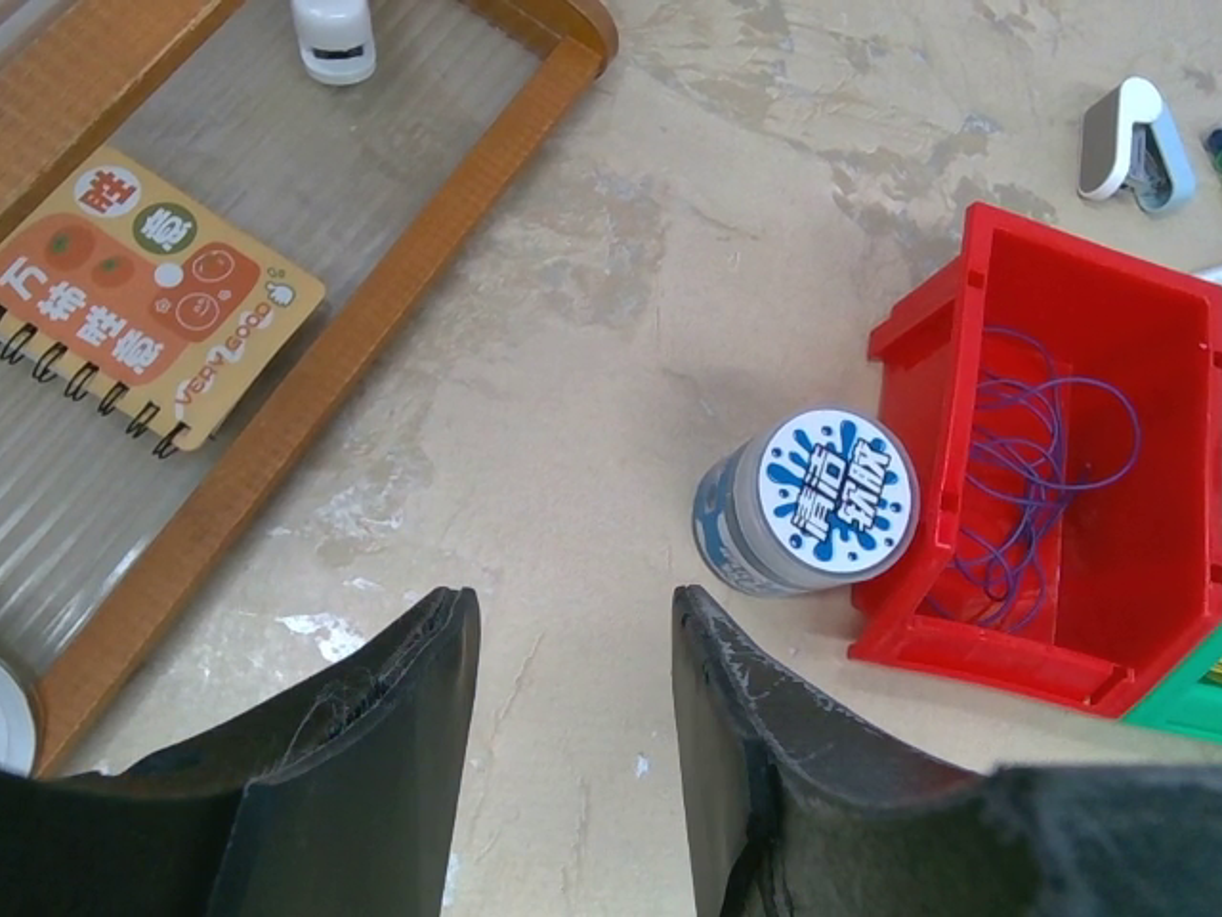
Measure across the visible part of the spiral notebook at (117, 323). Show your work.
Real span ~ 8.4 cm
Opposite edges: (70, 398), (195, 203)
Span in pixels = sqrt((195 - 70)**2 + (398 - 203)**2) = 232 px
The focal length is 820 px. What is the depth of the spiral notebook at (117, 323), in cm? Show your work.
Depth = focal length * real span / span in pixels = 820 * 8.4 / 232 = 29.7 cm
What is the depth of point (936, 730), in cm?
35.0
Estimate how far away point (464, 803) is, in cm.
30.6
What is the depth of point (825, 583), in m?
0.292
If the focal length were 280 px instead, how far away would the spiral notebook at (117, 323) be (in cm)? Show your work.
Depth = focal length * real span / span in pixels = 280 * 8.4 / 232 = 10.1 cm
